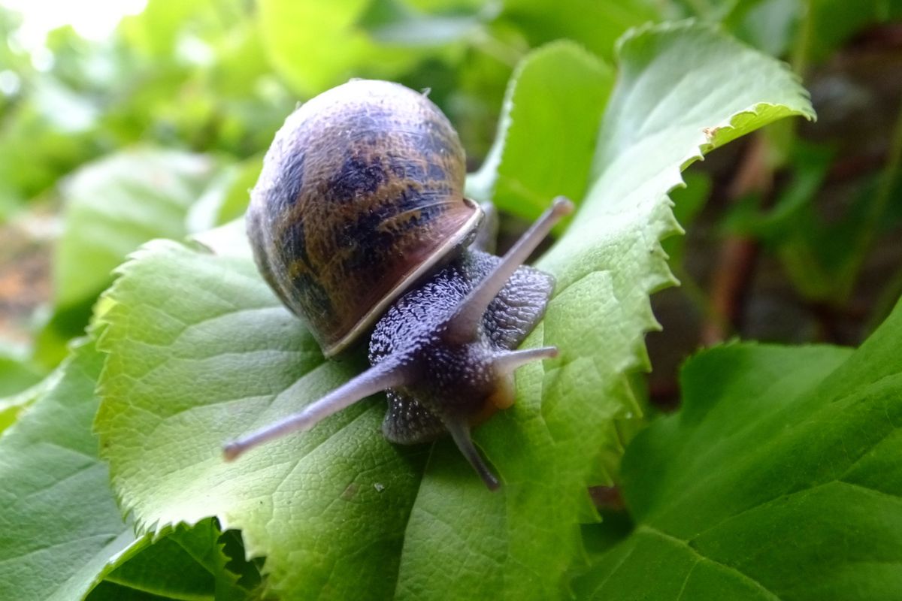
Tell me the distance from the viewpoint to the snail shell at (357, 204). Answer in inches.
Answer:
4.4 inches.
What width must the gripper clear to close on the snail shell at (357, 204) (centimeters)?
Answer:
2.9 centimeters.
